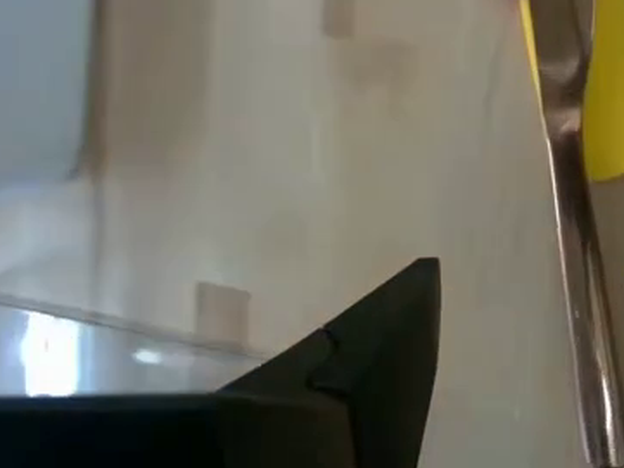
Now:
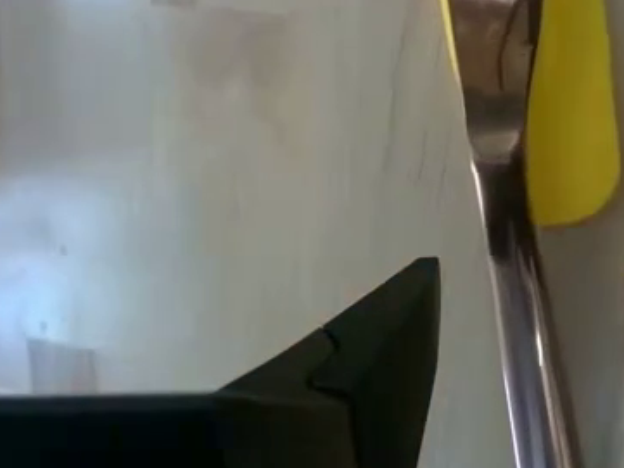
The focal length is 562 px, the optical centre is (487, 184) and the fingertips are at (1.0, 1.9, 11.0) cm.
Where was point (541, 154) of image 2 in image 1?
[593, 128]
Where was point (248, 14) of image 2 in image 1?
[388, 41]
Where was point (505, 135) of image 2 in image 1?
[569, 113]
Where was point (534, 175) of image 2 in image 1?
[589, 144]
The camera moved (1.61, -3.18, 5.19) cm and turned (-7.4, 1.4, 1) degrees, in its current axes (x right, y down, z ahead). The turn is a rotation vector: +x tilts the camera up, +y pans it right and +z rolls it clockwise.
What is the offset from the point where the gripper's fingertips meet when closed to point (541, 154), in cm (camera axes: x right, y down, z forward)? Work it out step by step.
Match in image 1: (593, 128)
Lens distortion: small
With the camera's turn undone = (593, 128) rotated by (7.4, -1.4, -1) degrees = (579, 52)
Shift in y = 52 - 154 = -102 px
Pixels from centre = 52 - 184 = -132 px
Depth = (focal length * move down - pixels from centre * move ahead) / shift = (562 * (-3.18) - (-132) * 5.19) / (-102) = (-1787.16 - (-685.08)) / (-102) = -1102.08 / (-102) = 10.8 cm
Right of the camera = (x - centre x) * depth / focal length = (541 - 487) * 10.8 / 562 = 1.0 cm
Down from the camera = (y - centre y) * depth / focal length = (154 - 184) * 10.8 / 562 = -0.6 cm
Offset = (right, down, depth) - fingertips = (1.0, -0.6, 10.8) - (1.0, 1.9, 11.0) = (0.0, -2.5, -0.2) cm
Between the fingers? no
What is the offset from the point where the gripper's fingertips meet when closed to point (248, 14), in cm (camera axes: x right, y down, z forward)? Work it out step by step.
Match in image 1: (388, 41)
Lens distortion: small
With the camera's turn undone = (388, 41) rotated by (7.4, -1.4, -1) degrees = (366, -38)
Shift in x = 366 - 248 = 118 px
Pixels from centre = 366 - 487 = -121 px
Depth = (focal length * move right - pixels from centre * move ahead) / shift = (562 * 1.61 - (-121) * 5.19) / 118 = (904.82 - (-627.99)) / 118 = 1532.81 / 118 = 13.0 cm
Right of the camera = (x - centre x) * depth / focal length = (248 - 487) * 13.0 / 562 = -5.5 cm
Down from the camera = (y - centre y) * depth / focal length = (14 - 184) * 13.0 / 562 = -3.9 cm
Offset = (right, down, depth) - fingertips = (-5.5, -3.9, 13.0) - (1.0, 1.9, 11.0) = (-6.5, -5.8, 2.0) cm
Between the fingers? no
